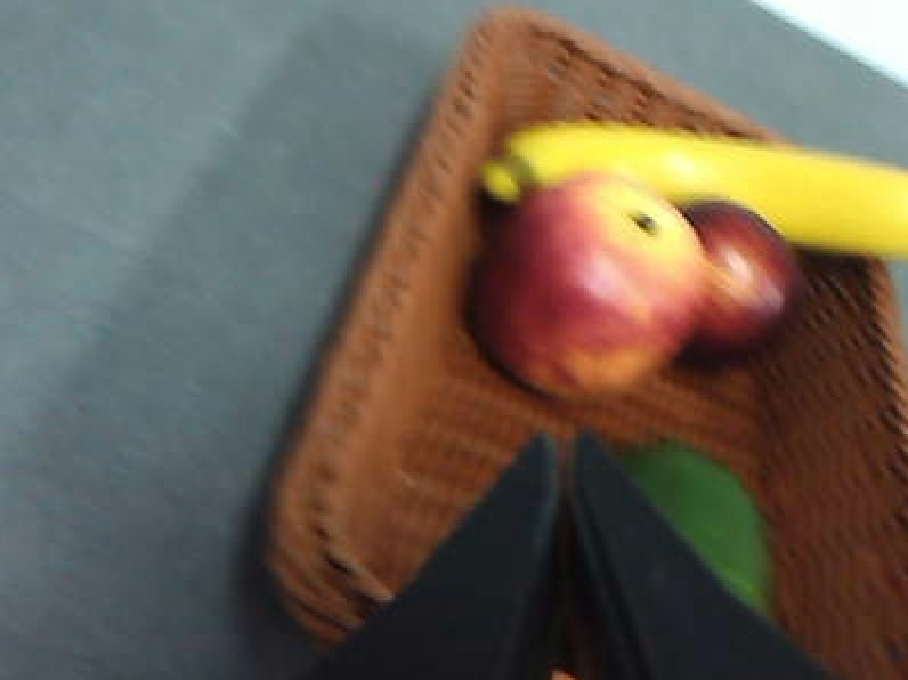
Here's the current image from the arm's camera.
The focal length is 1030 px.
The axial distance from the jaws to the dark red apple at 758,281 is 9.1 in.
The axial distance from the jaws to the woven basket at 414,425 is 6.6 in.
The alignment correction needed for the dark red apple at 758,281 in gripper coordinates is 2.7 in to the right and 3.1 in down.
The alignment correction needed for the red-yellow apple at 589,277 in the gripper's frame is 0.3 in to the right and 2.2 in down.
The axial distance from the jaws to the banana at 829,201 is 10.8 in.
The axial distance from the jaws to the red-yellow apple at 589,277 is 7.1 in.
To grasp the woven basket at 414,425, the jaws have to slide left.
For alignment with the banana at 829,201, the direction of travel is right.
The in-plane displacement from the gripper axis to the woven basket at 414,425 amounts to 1.8 in to the left and 3.9 in down.
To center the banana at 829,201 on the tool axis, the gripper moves 4.0 in to the right and 2.6 in down.
